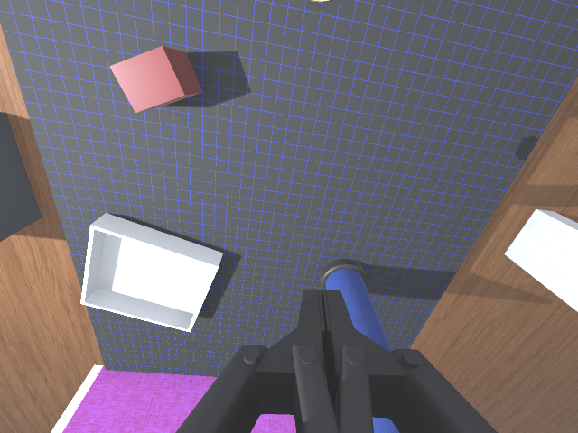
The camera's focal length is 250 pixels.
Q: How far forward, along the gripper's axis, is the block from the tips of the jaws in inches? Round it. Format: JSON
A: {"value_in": 10}
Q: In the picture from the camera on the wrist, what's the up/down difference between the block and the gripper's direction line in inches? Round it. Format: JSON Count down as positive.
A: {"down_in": -3}
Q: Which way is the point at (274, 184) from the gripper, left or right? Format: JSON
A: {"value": "left"}
